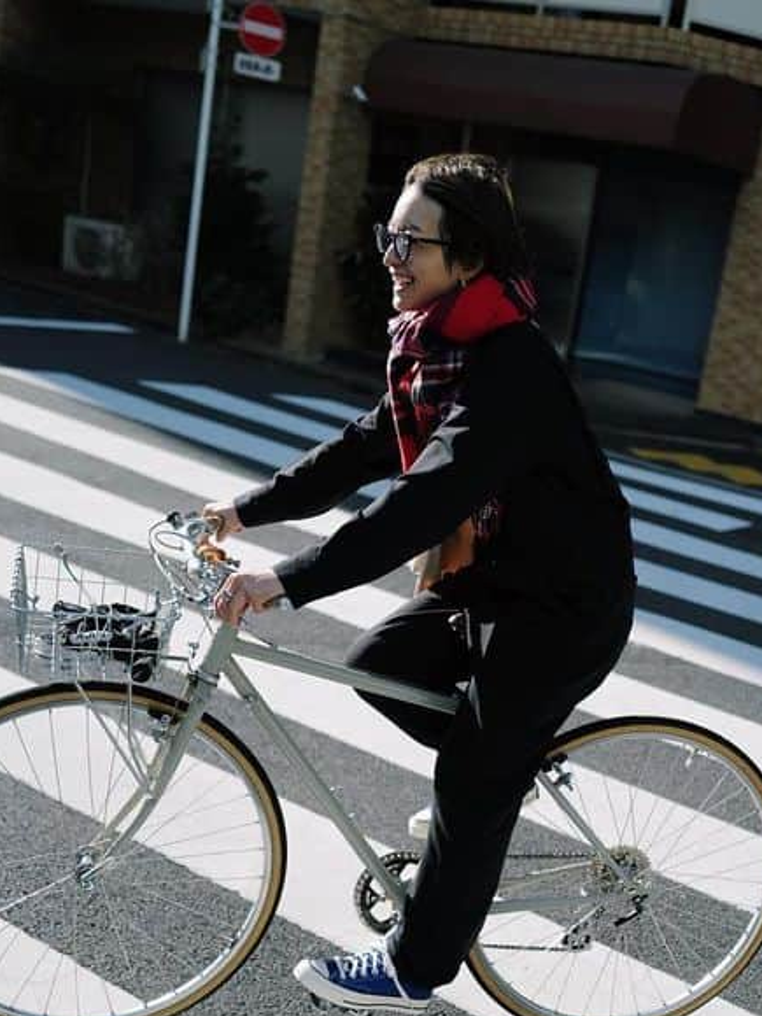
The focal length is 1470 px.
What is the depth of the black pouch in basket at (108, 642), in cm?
291.0
